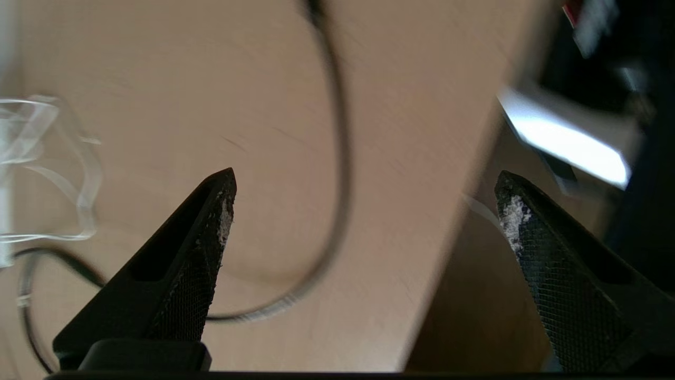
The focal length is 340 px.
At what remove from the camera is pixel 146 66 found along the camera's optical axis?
0.267 metres

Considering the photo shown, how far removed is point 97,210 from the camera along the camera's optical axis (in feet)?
1.080

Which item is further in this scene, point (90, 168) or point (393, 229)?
point (90, 168)

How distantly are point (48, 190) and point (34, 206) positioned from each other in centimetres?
3.7

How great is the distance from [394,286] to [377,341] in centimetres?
4.9

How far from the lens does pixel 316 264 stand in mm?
257

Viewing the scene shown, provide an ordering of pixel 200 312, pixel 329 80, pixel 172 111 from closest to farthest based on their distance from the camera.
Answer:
1. pixel 200 312
2. pixel 329 80
3. pixel 172 111

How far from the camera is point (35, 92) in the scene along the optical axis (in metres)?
0.318

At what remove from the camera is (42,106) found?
320 mm

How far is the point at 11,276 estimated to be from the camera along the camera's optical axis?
16.28 inches

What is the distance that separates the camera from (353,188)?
9.18 inches

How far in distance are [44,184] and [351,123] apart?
339 millimetres

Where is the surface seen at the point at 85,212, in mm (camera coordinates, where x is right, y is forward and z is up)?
(-254, 336, -18)

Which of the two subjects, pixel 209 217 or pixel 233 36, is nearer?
pixel 209 217

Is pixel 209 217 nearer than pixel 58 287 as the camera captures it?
Yes

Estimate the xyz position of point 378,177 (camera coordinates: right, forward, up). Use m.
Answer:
(0.025, 0.226, 0.011)

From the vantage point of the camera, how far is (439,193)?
0.709 ft

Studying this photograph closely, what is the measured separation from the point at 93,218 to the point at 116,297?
33.7cm

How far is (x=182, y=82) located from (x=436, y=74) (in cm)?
18.7

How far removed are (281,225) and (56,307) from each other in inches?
13.29

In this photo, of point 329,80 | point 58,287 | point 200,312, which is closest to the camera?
point 200,312

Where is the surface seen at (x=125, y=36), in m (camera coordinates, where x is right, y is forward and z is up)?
(-0.170, 0.267, 0.125)

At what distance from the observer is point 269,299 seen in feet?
0.918
